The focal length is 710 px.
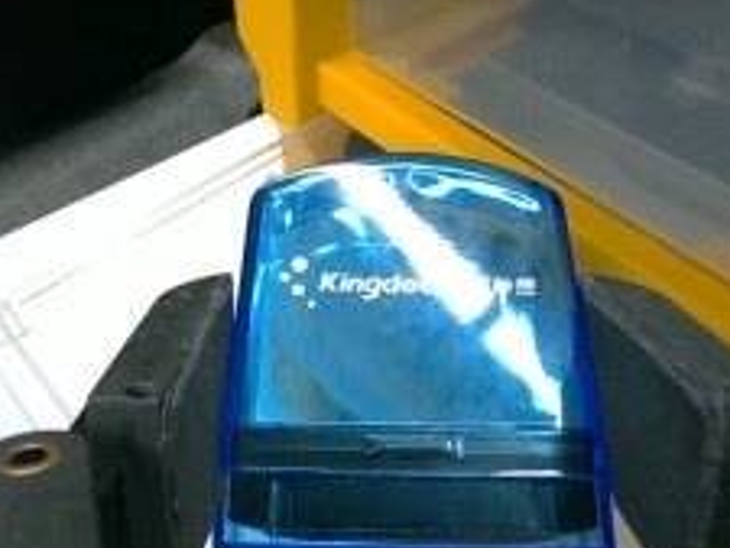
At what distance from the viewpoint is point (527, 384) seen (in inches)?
3.67

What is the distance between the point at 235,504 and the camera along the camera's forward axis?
8.9cm

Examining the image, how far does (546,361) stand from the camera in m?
0.095

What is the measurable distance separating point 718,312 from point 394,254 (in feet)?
0.187

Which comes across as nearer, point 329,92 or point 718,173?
point 718,173

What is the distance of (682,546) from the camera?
0.077m

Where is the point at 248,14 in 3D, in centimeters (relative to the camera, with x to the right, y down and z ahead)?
(-2.7, -6.1, 16.5)

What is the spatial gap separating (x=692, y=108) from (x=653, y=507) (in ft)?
0.205

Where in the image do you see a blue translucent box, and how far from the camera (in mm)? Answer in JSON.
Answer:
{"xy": [413, 384], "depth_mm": 94}

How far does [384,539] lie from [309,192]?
5.4 centimetres

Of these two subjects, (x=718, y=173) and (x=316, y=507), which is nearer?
(x=316, y=507)

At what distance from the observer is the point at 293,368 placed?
0.095m

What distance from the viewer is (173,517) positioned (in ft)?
0.239

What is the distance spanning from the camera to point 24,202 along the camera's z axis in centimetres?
134.6

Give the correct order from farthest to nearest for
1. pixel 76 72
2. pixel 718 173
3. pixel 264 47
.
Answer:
1. pixel 76 72
2. pixel 264 47
3. pixel 718 173

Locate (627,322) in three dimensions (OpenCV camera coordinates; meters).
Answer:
(0.032, 0.006, 0.088)

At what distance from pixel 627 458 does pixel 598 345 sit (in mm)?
15

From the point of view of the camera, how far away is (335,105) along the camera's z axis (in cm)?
16.9
